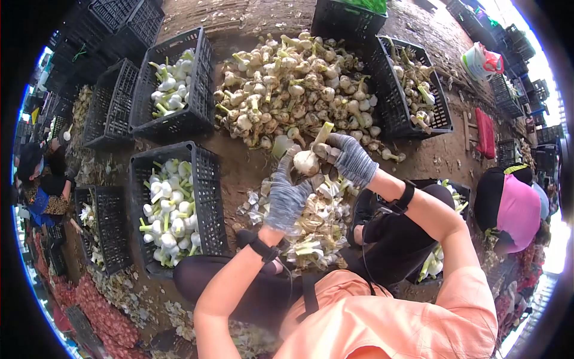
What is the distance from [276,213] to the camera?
0.996 feet

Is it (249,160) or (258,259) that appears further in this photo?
(249,160)

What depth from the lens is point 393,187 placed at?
280mm

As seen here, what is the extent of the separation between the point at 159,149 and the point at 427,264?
106.0cm

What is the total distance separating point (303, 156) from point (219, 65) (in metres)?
0.776

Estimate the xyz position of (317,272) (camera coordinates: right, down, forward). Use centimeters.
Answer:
(9.7, 36.8, 69.0)

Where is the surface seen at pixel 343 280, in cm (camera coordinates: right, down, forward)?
(12.6, 24.7, 40.8)

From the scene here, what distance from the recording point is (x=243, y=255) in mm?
282

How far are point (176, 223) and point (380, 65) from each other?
39.42 inches

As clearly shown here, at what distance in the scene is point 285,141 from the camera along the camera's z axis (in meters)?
0.664

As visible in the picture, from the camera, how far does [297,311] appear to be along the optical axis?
0.359 m

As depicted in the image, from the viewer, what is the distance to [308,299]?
1.302 ft

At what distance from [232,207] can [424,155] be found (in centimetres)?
99.5

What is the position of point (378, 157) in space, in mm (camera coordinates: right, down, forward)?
(384, -116, 767)

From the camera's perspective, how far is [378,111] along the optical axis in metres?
0.755

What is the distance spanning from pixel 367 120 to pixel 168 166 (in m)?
0.807

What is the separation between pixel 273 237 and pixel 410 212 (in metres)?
0.253

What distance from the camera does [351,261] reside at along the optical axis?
51.8 centimetres

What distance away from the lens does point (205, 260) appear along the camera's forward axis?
0.318 metres
